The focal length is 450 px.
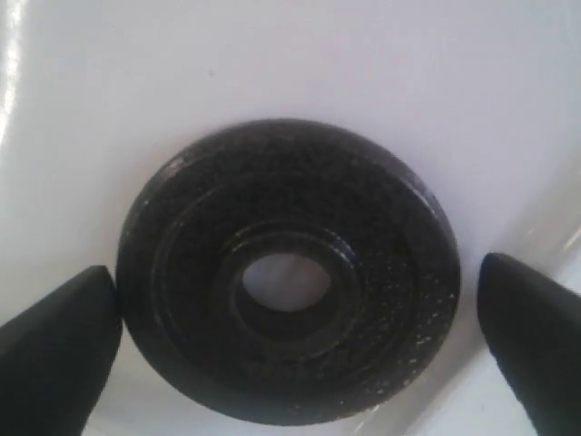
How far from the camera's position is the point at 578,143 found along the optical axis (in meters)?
0.115

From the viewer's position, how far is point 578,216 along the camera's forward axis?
12.0 cm

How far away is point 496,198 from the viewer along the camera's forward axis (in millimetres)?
119

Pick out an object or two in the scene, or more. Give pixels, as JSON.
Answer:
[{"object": "black plate", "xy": [390, 263]}, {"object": "tray", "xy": [273, 54]}]
